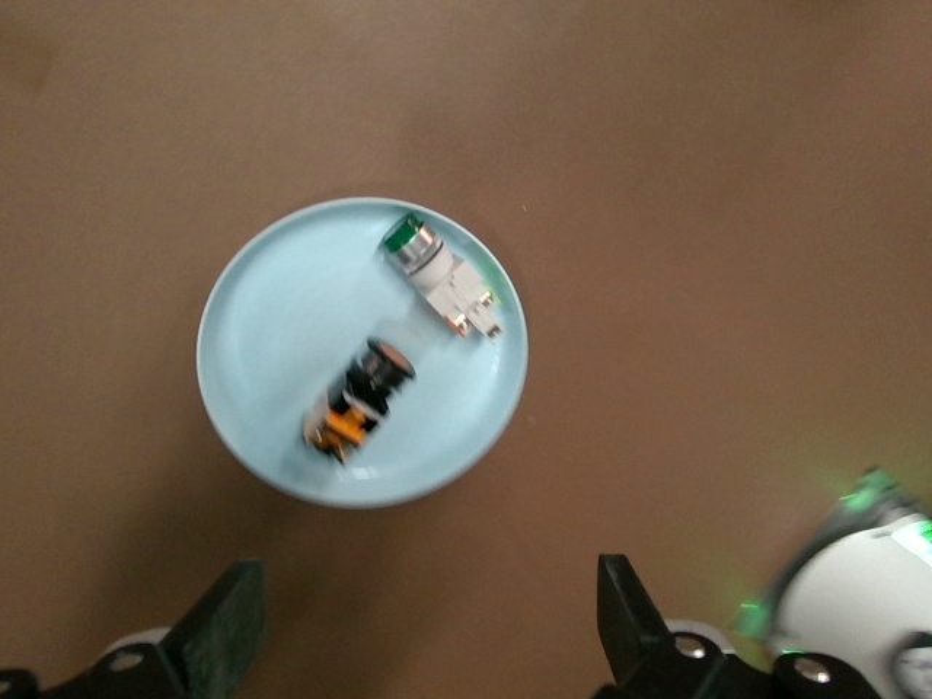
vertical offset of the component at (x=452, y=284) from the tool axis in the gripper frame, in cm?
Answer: 8.7 cm up
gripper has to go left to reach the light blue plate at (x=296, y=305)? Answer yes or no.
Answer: yes
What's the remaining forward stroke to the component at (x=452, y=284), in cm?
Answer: 14.3 cm
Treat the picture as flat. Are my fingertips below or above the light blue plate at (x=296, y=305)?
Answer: below
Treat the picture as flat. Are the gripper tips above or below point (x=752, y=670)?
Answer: above
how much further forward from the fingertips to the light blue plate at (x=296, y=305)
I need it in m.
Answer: 0.157 m
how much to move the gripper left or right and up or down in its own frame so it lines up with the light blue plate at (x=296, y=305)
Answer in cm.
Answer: 8.7 cm left / 7.7 cm up
